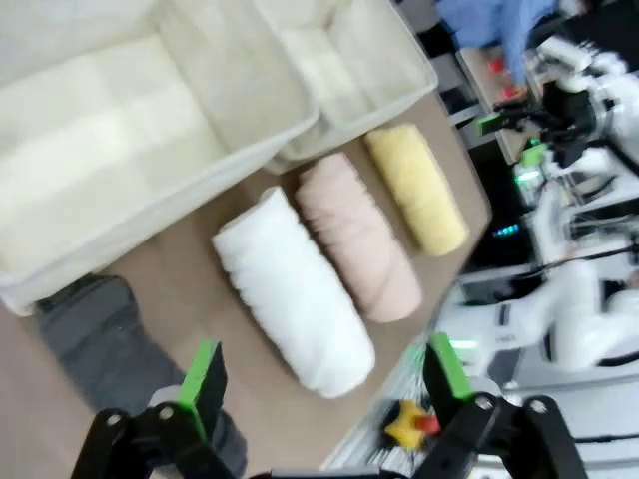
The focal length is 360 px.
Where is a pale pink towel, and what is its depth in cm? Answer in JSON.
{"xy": [344, 217], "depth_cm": 40.7}
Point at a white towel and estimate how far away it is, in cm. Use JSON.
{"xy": [294, 293], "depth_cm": 32.6}
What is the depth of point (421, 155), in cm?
52.4
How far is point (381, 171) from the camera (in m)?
0.55
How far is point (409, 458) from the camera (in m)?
0.68
